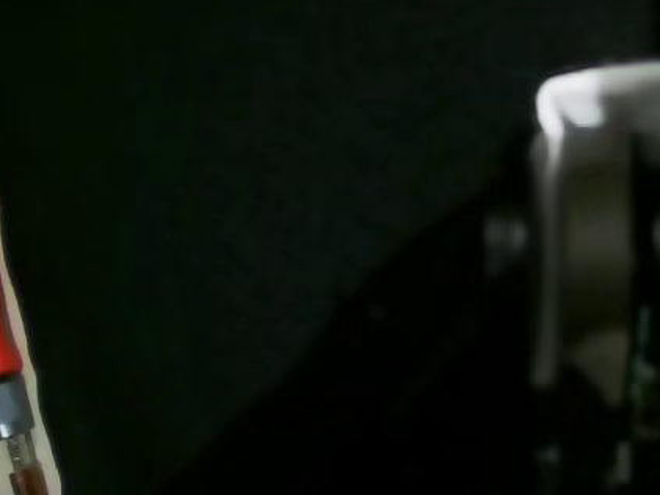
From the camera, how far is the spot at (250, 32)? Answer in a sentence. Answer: The distance from the camera to the spot at (250, 32) comes out to 23.9 cm.
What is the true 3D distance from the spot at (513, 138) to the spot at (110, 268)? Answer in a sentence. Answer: The segment joining the spot at (513, 138) and the spot at (110, 268) has a length of 15.5 cm.
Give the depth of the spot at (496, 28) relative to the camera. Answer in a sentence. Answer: Along the camera's viewing axis, the spot at (496, 28) is 18.0 cm out.
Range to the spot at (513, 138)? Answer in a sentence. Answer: The z-distance from the camera to the spot at (513, 138) is 17.8 cm.
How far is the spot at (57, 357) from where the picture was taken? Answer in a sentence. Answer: The range from the camera to the spot at (57, 357) is 31.5 cm.
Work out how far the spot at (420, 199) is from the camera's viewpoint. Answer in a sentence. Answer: Along the camera's viewing axis, the spot at (420, 199) is 19.8 cm out.
